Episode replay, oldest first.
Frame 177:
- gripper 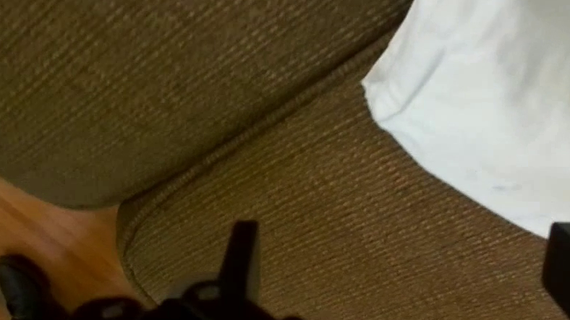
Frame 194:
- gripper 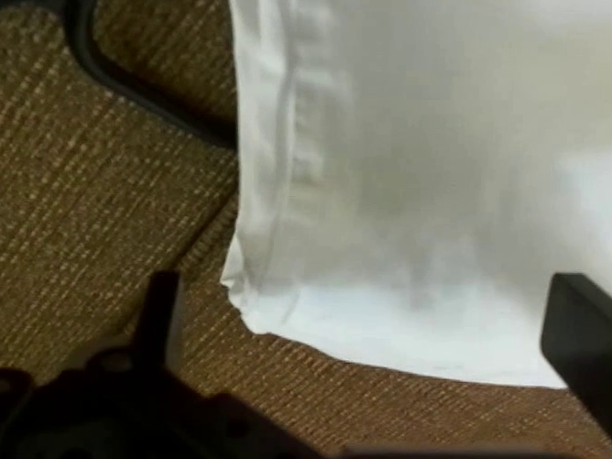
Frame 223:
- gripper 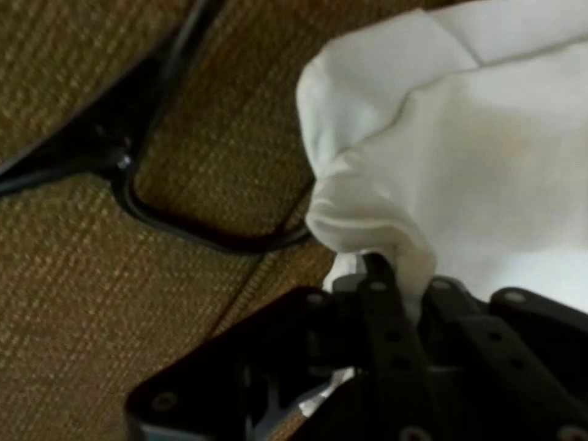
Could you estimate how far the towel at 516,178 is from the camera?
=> approx. 180 millimetres
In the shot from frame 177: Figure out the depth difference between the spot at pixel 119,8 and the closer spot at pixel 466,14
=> approx. 75 millimetres
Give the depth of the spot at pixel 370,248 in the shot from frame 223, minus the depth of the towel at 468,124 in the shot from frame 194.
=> -28 millimetres
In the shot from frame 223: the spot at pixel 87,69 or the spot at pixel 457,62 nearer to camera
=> the spot at pixel 87,69
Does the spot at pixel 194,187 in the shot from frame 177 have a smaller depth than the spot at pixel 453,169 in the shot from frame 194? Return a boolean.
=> false
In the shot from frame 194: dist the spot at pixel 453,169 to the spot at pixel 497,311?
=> approx. 44 millimetres
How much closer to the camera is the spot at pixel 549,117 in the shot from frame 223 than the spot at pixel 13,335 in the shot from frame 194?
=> 64 millimetres
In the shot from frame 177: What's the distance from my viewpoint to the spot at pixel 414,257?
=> approx. 288 millimetres
